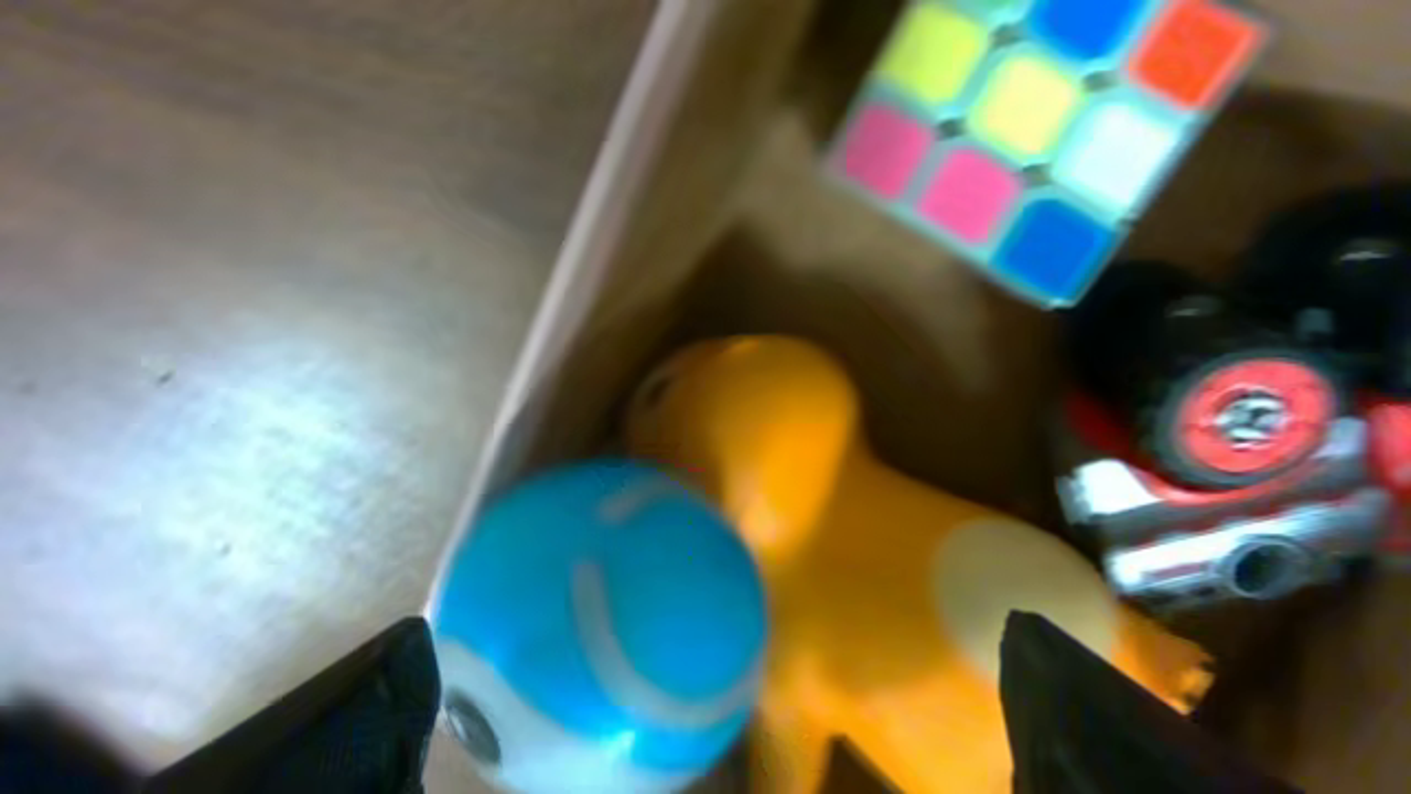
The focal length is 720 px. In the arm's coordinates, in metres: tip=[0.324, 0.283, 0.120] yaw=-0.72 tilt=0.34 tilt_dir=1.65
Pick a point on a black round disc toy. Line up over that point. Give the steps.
Black round disc toy: at (1222, 395)
Going straight down, the gripper lands at: (753, 539)
Offset right in the image ≈ 0.082 m
Offset up in the image ≈ 0.028 m
Image right, in the arm's axes = (cos(yaw), sin(yaw)) = (cos(-0.72), sin(-0.72)) = (0.752, -0.659)
Image up, in the arm's axes = (-sin(yaw), cos(yaw)) = (0.659, 0.752)
Move = offset right * image right + offset up * image up = 0.082 * (0.752, -0.659) + 0.028 * (0.659, 0.752) = (0.080, -0.033) m
Goal = tip + move = (0.324, 0.283) + (0.080, -0.033) = (0.404, 0.250) m
Length of the move = sqrt(0.080^2 + (-0.033)^2) = 0.087 m
Lined up already (within 0.02 m)? 0.087 >= 0.02, so no
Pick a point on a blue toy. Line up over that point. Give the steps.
Blue toy: at (600, 605)
Going straight down, the gripper lands at: (753, 539)
Offset right in the image ≈ -0.021 m
Offset up in the image ≈ -0.005 m
Image right, in the arm's axes = (cos(yaw), sin(yaw)) = (cos(-0.72), sin(-0.72)) = (0.752, -0.659)
Image up, in the arm's axes = (-sin(yaw), cos(yaw)) = (0.659, 0.752)
Move = offset right * image right + offset up * image up = -0.021 * (0.752, -0.659) + (-0.005) * (0.659, 0.752) = (-0.019, 0.010) m
Goal = tip + move = (0.324, 0.283) + (-0.019, 0.010) = (0.305, 0.293) m
Length of the move = sqrt((-0.019)^2 + 0.010^2) = 0.021 m
Lined up already (within 0.02 m)? 0.021 >= 0.02, so no
